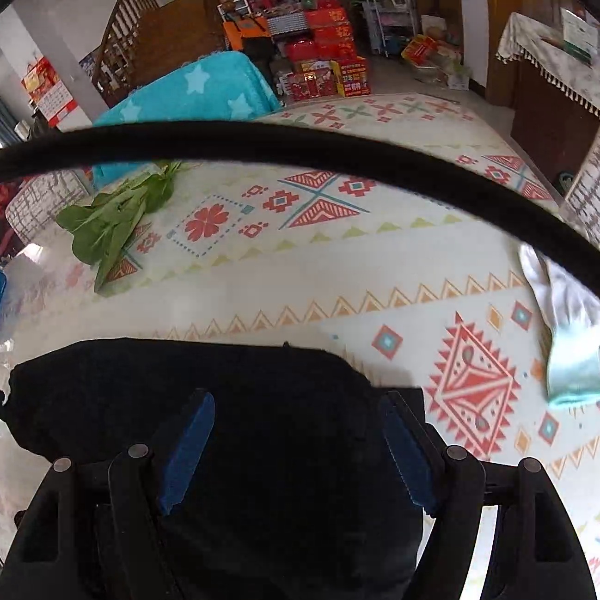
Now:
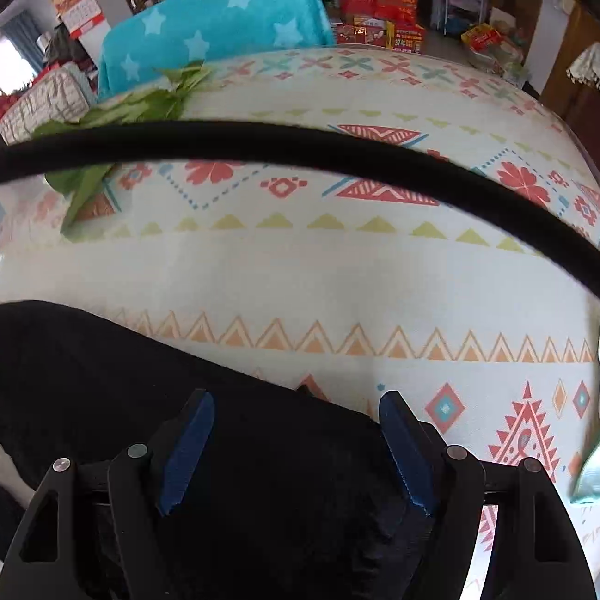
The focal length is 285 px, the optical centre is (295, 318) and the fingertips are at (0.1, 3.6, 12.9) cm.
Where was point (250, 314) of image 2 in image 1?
[244, 312]
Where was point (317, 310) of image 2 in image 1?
[286, 299]
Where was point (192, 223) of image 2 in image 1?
[197, 266]
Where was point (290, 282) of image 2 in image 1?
[266, 287]
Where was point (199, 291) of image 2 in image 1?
[207, 307]
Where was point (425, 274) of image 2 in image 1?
[355, 260]
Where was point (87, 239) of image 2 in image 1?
[118, 292]
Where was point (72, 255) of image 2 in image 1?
[107, 305]
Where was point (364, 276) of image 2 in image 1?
[313, 271]
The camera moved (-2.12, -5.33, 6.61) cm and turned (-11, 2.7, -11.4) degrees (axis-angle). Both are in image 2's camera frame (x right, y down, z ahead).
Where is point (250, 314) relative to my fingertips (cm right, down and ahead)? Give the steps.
Same point in image 1: (244, 312)
Lens distortion: small
Without the rotation = (244, 312) rotated by (11, -2.7, 11.4) degrees = (236, 245)
Disparity in y = 245 - 314 = -69 px
Pixels from centre = 245 - 318 = -73 px
Depth = (focal length × move down - pixels from centre × move ahead) / disparity = (285 × (-5.33) - (-73) × 6.61) / (-69) = (-1519.05 - (-482.53)) / (-69) = -1036.52 / (-69) = 15.0 cm
Right of the camera = (x - centre x) × depth / focal length = (250 - 295) × 15.0 / 285 = -2.4 cm
Down from the camera = (y - centre y) × depth / focal length = (314 - 318) × 15.0 / 285 = -0.2 cm
From the fingertips = (right, down, depth) - fingertips = (-2.4, -0.2, 15.0) - (0.1, 3.6, 12.9) = (-2.5, -3.8, 2.1) cm
If I closed now, would that point be between the fingertips? no
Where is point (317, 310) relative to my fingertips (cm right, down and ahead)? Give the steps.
Same point in image 1: (286, 299)
Lens distortion: small
Without the rotation = (286, 299) rotated by (11, -2.7, 11.4) degrees = (282, 240)
Disparity in y = 240 - 310 = -70 px
Pixels from centre = 240 - 318 = -78 px
Depth = (focal length × move down - pixels from centre × move ahead) / disparity = (285 × (-5.33) - (-78) × 6.61) / (-70) = (-1519.05 - (-515.58)) / (-70) = -1003.47 / (-70) = 14.3 cm
Right of the camera = (x - centre x) × depth / focal length = (317 - 295) × 14.3 / 285 = 1.1 cm
Down from the camera = (y - centre y) × depth / focal length = (310 - 318) × 14.3 / 285 = -0.4 cm
From the fingertips = (right, down, depth) - fingertips = (1.1, -0.4, 14.3) - (0.1, 3.6, 12.9) = (1.0, -4.0, 1.4) cm
If I closed now, would that point be between the fingertips? no
